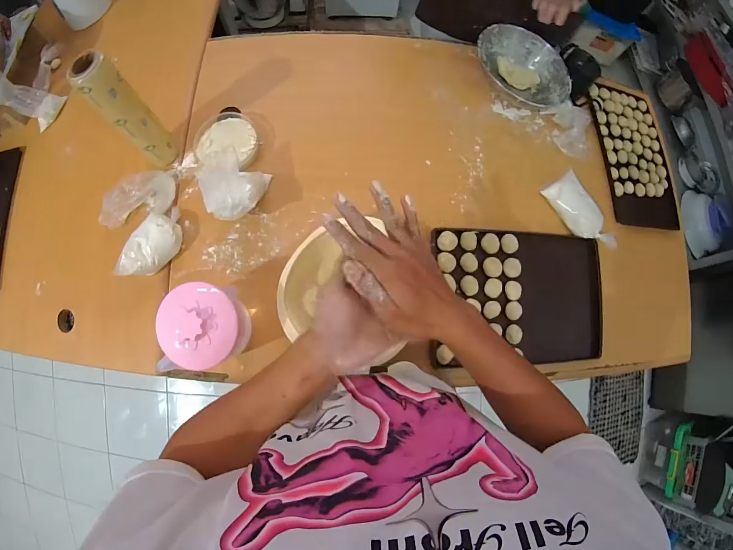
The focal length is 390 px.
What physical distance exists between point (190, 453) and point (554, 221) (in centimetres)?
70.3

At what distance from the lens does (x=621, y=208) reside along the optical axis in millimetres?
712

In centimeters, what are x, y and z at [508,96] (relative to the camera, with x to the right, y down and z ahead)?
(31.9, -38.0, 73.0)

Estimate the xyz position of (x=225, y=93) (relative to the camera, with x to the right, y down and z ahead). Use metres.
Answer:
(-0.280, -0.375, 0.689)

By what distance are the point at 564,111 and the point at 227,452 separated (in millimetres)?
864

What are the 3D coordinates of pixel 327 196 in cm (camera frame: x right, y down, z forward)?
(-6.8, -13.8, 66.6)

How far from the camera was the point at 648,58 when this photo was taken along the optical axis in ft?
4.56

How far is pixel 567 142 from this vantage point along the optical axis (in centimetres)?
72.2

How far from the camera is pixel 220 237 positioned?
2.105ft

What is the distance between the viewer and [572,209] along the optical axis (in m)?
0.66

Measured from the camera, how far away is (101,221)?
1.948 feet

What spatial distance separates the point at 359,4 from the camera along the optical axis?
1403 mm

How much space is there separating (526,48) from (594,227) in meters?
0.43

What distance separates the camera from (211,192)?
22.04 inches

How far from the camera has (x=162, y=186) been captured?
2.016 feet

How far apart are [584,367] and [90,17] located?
1.46 metres

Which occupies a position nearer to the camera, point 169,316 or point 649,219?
point 169,316

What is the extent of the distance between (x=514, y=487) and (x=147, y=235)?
62.5 centimetres

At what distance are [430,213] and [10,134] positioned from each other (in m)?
1.04
